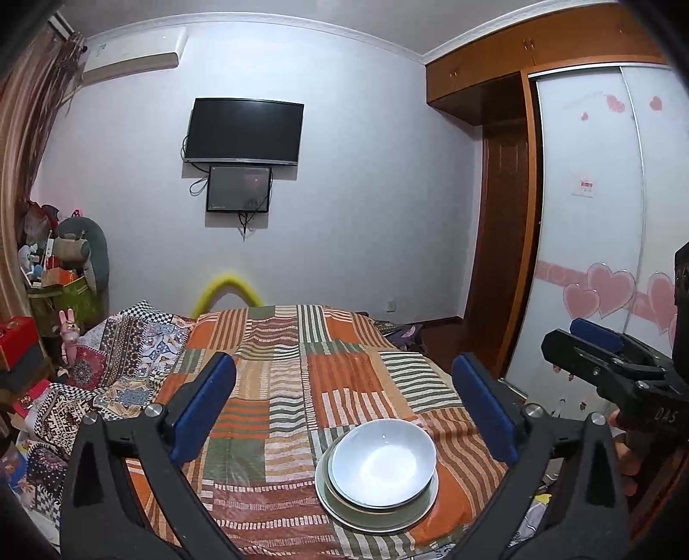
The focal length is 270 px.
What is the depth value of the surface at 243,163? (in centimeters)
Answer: Approx. 141.3 centimeters
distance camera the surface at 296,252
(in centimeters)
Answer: Approx. 173.4 centimeters
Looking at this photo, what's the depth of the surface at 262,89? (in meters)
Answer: Approx. 1.358 meters
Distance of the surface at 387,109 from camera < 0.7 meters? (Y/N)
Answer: N
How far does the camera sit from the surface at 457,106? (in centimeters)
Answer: Approx. 174.0 centimeters
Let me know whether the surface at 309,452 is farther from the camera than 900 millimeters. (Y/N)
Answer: N
